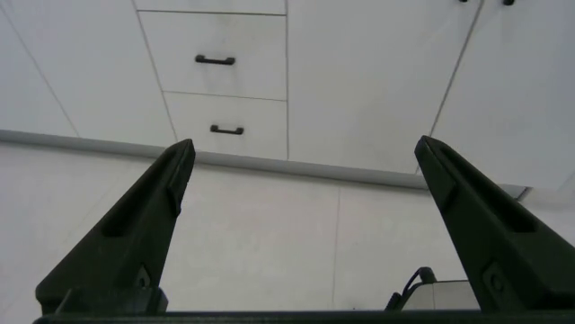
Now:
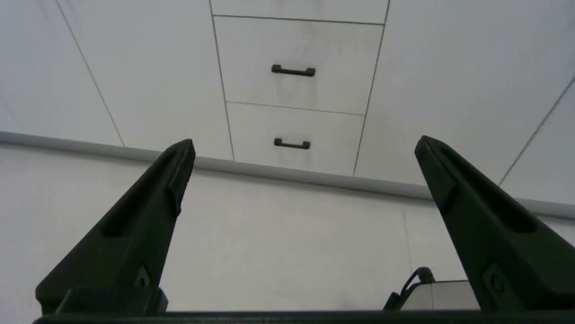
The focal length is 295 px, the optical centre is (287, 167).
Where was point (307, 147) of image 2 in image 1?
[241, 132]
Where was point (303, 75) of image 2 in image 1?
[224, 64]
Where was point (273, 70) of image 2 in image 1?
[197, 60]
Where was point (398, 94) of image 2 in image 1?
[312, 79]
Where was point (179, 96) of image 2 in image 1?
[120, 87]
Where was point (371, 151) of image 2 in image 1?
[299, 135]
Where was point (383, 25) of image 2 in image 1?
[285, 16]
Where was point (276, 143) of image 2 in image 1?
[212, 130]
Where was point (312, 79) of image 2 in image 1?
[233, 68]
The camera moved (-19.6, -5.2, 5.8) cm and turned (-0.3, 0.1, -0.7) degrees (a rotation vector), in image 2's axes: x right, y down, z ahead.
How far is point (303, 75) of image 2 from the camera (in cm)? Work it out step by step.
Same point in image 1: (224, 64)
Lens distortion: small
With the camera's turn undone = (224, 64) rotated by (0.3, -0.1, 0.7) degrees = (225, 61)
Parallax in x = 225 - 303 = -78 px
Pixels from centre = 225 - 287 = -62 px
Depth = (focal length × move right - pixels from centre × move ahead) / parallax = (295 × (-19.6) - (-62) × 5.8) / (-78) = (-5782 - (-359.6)) / (-78) = -5422.4 / (-78) = 69.5 cm
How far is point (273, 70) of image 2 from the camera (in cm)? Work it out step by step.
Same point in image 1: (197, 60)
Lens distortion: small
With the camera's turn undone = (197, 60) rotated by (0.3, -0.1, 0.7) degrees = (198, 57)
Parallax in x = 198 - 273 = -75 px
Pixels from centre = 198 - 287 = -89 px
Depth = (focal length × move right - pixels from centre × move ahead) / parallax = (295 × (-19.6) - (-89) × 5.8) / (-75) = (-5782 - (-516.2)) / (-75) = -5265.8 / (-75) = 70.2 cm
